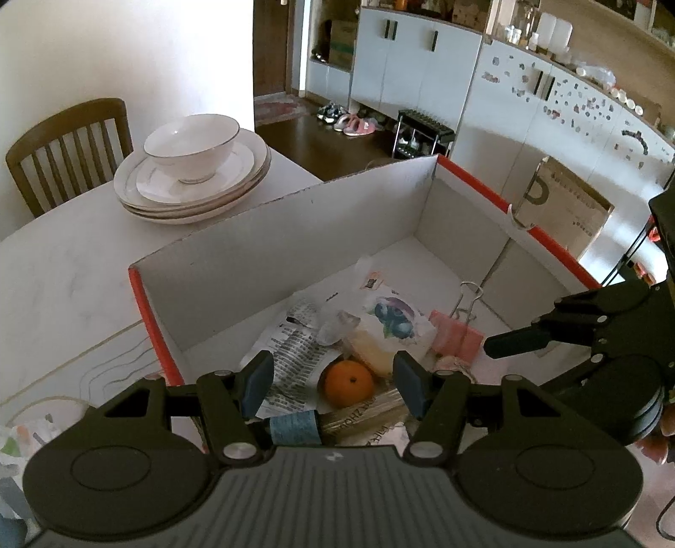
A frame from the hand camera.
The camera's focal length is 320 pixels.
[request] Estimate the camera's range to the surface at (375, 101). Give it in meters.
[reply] 2.097 m
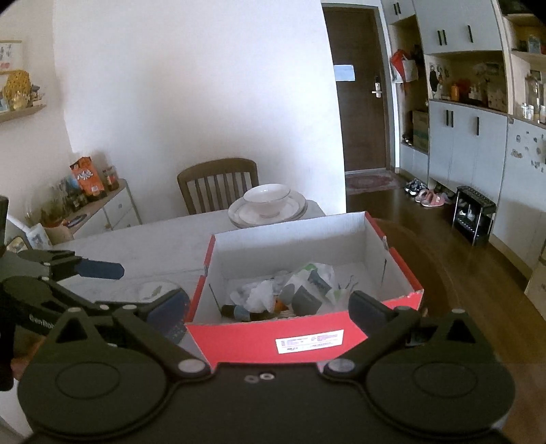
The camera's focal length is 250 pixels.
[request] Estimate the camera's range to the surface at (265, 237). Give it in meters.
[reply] 0.448 m
